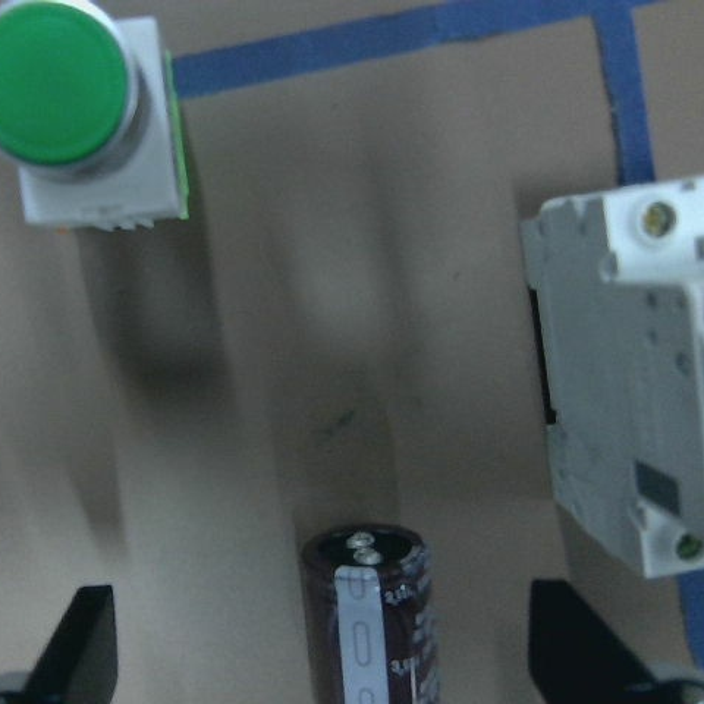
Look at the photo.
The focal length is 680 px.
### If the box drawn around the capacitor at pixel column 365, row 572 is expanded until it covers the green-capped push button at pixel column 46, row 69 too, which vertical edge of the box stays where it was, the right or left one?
right

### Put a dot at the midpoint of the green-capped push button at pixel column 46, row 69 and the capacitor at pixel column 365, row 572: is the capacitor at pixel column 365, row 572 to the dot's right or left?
right

